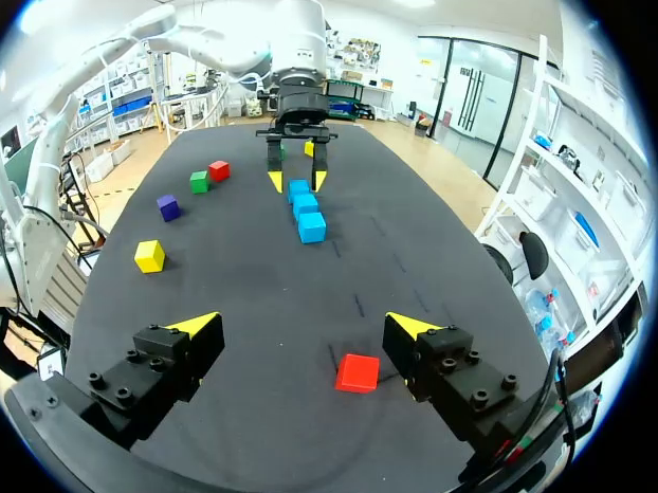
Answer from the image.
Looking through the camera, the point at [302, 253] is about 0.29 metres away.
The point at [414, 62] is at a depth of 3.35 metres.
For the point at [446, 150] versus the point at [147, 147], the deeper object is the point at [446, 150].
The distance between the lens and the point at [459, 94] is 2.82 metres.
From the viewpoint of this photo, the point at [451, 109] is 3.15 metres away.
